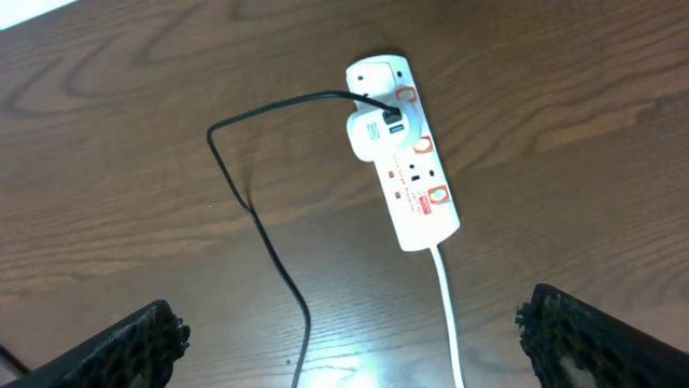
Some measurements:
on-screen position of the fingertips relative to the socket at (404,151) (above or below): below
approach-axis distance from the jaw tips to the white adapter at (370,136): 25.6 cm
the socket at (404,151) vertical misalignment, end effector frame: down 4.1 cm
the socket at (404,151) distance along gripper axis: 27.7 cm
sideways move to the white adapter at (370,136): right 2.7 cm
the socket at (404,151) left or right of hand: right
